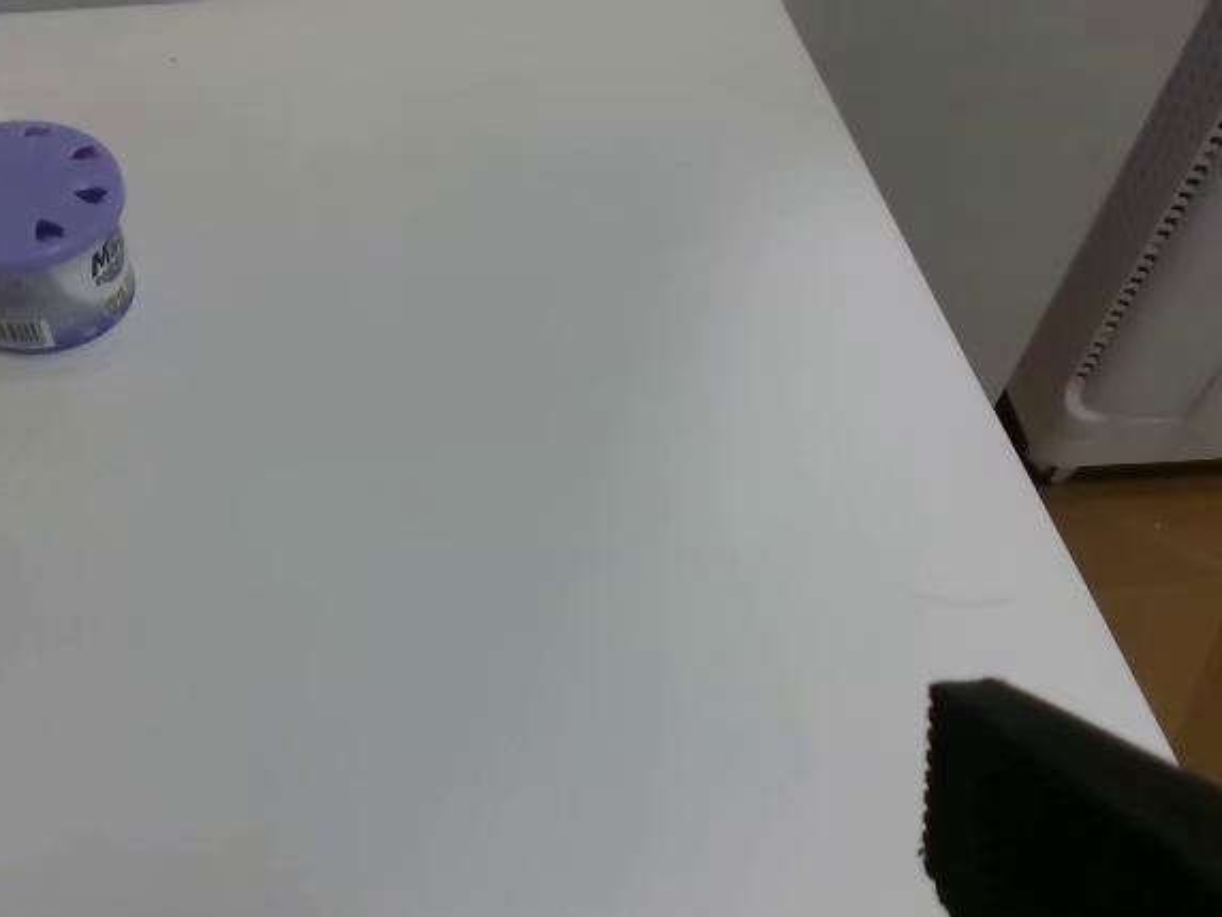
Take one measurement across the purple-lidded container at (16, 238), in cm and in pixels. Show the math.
Actual size ≈ 8.2 cm
Edges: (0, 123), (28, 352)
Size in the image = √((28 - 0)² + (352 - 123)²) = 231 px
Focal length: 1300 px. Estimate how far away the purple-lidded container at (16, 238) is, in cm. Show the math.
Distance from the camera = focal length · actual size / size in the image = 1300 · 8.2 / 231 = 46.1 cm
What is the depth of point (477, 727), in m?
0.389
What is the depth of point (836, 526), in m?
0.450
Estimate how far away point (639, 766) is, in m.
0.386
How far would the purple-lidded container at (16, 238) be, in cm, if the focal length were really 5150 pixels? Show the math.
Distance from the camera = focal length · actual size / size in the image = 5150 · 8.2 / 231 = 182.8 cm
